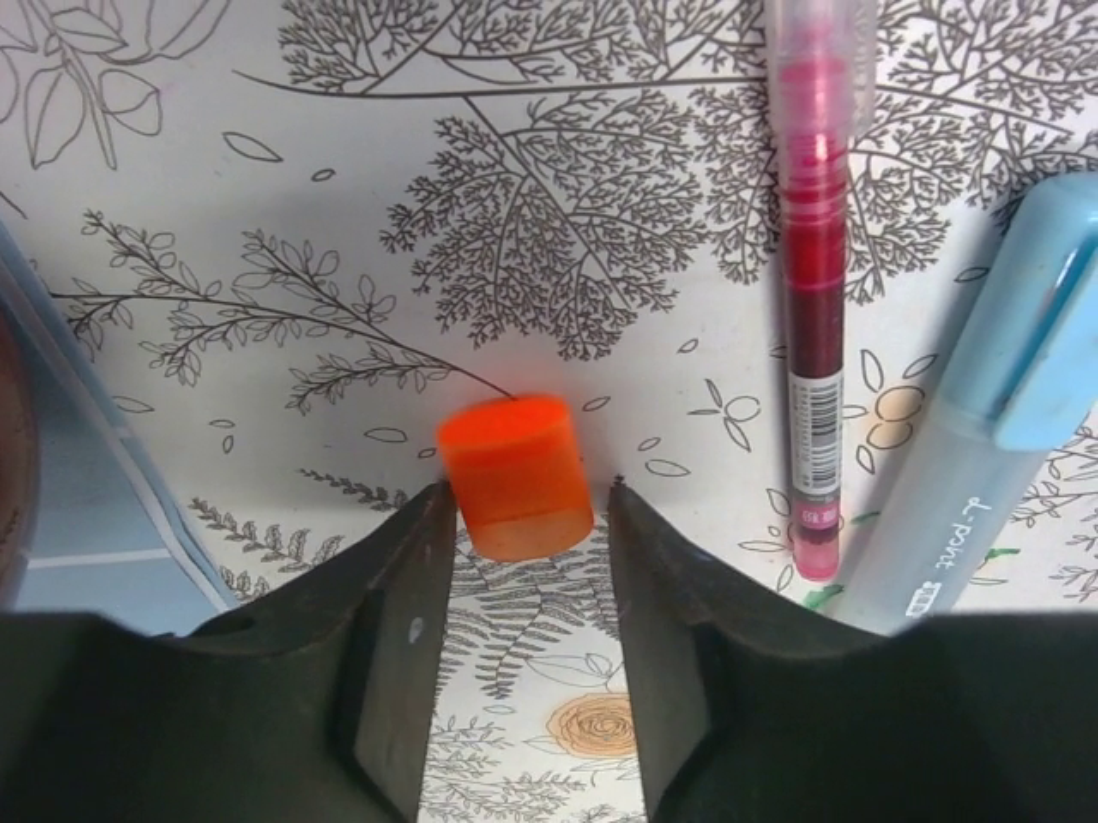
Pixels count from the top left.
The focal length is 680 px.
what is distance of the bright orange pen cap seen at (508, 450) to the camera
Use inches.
Maybe 5.1 inches.

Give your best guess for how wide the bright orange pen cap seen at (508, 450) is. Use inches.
Close to 1.0 inches.

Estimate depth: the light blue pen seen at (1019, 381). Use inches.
Looks like 4.4 inches.

